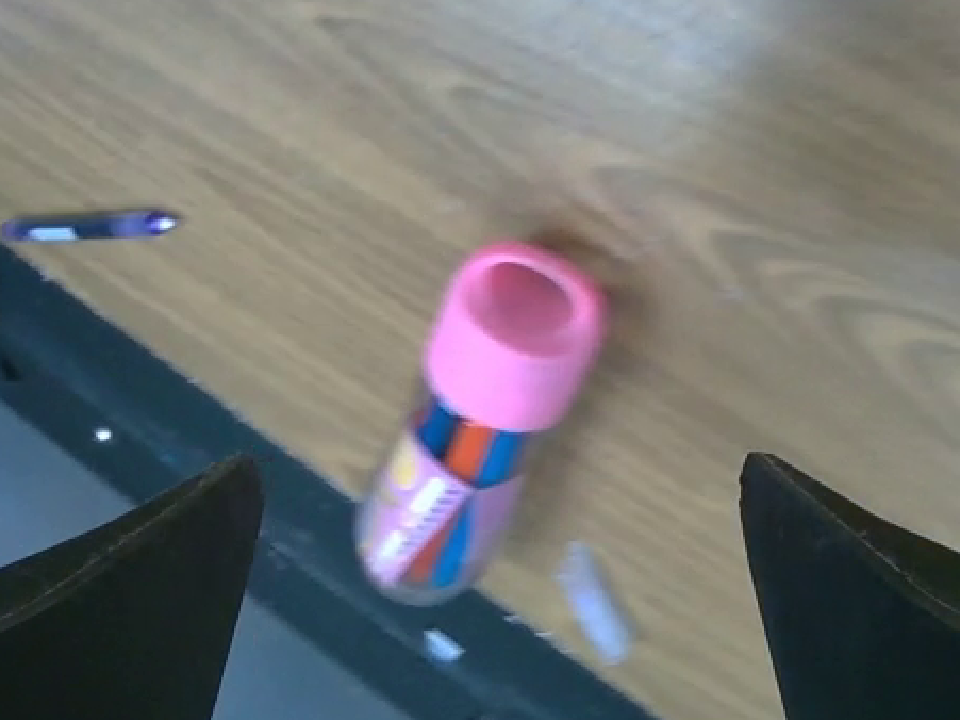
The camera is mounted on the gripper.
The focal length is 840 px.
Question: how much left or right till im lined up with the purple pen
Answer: 0.166 metres left

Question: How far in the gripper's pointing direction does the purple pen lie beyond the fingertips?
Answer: 0.177 metres

